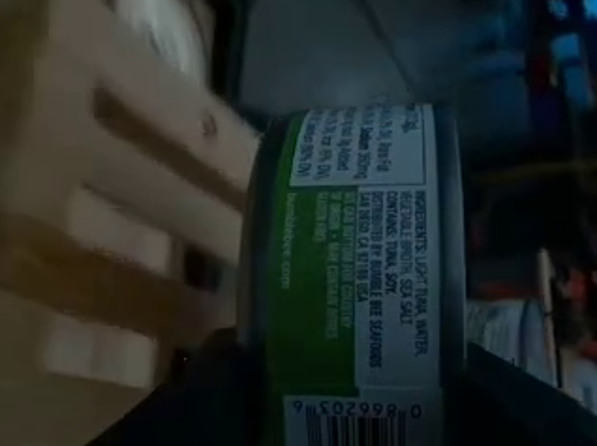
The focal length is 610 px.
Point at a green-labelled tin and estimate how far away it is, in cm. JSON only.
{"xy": [355, 270], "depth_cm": 8.8}
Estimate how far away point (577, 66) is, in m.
3.638
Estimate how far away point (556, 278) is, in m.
2.534
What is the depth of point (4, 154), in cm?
11.7
